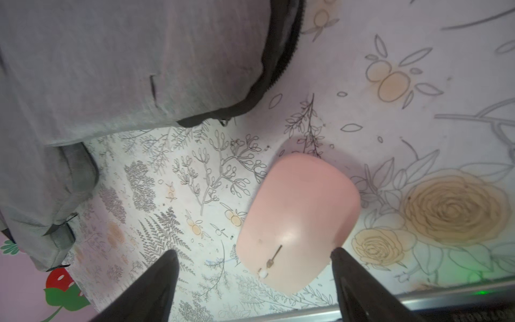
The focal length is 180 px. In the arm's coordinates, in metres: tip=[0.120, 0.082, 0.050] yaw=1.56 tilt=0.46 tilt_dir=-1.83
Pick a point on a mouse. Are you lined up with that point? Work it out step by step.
Mouse: pixel (298, 223)
Spot straight below the gripper: (272, 231)
Error right in the picture ≈ 0.016 m
Error up in the picture ≈ 0.010 m
Picture right, in the arm's axes = (cos(yaw), sin(yaw)) = (cos(1.56), sin(1.56)) = (0.011, 1.000)
Picture up, in the arm's axes = (-sin(yaw), cos(yaw)) = (-1.000, 0.011)
Move = error right * picture right + error up * picture up = 0.016 * (0.011, 1.000) + 0.010 * (-1.000, 0.011) = (-0.010, 0.016) m
Goal = tip + move = (0.120, 0.082) + (-0.010, 0.016) = (0.110, 0.098) m
Distance to move = sqrt((-0.010)^2 + 0.016^2) = 0.019 m
Lined up (within 0.02 m)? 0.019 < 0.02, so yes
